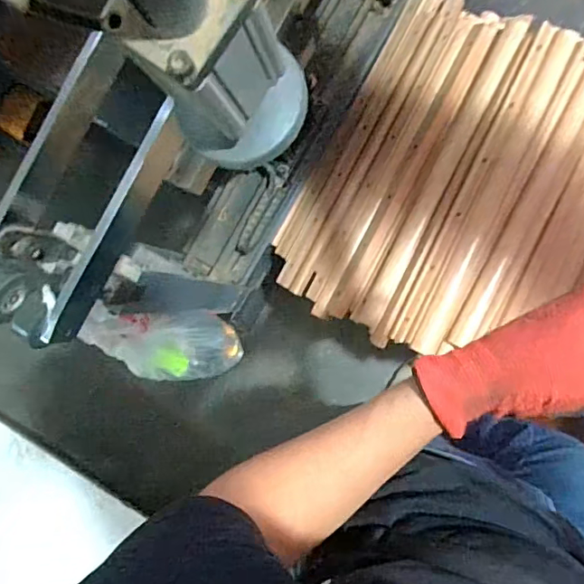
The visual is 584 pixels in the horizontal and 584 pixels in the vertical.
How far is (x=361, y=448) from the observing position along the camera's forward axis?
0.344 m

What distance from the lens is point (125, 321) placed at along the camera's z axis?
2.103 feet

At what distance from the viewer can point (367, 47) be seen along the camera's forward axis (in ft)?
3.017

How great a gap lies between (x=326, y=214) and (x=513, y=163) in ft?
1.047

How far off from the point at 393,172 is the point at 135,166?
1.790 ft

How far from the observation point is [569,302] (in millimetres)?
318

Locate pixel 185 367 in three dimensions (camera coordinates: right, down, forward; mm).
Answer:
(-153, 109, 742)

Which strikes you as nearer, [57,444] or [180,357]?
[180,357]

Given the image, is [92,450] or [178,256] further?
[92,450]

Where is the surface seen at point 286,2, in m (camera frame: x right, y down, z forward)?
(-0.007, -0.334, 0.593)

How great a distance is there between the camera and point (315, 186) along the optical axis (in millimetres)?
946

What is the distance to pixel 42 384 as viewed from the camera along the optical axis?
4.354 feet

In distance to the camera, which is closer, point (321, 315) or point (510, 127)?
point (510, 127)

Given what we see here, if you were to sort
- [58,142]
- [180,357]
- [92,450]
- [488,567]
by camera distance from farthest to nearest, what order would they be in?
[92,450]
[180,357]
[58,142]
[488,567]

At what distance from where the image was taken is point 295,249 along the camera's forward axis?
956 millimetres

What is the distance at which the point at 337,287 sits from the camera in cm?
91.7

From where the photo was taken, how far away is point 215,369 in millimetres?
776

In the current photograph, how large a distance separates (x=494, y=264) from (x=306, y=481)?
1.980 feet

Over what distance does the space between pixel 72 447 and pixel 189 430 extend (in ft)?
0.962

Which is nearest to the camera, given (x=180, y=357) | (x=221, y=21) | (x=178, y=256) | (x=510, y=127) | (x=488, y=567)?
(x=221, y=21)

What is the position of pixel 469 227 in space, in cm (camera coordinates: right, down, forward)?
(28.5, -10.4, 82.5)

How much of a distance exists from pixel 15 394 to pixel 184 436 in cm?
45.0

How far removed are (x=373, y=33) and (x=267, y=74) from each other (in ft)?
2.240
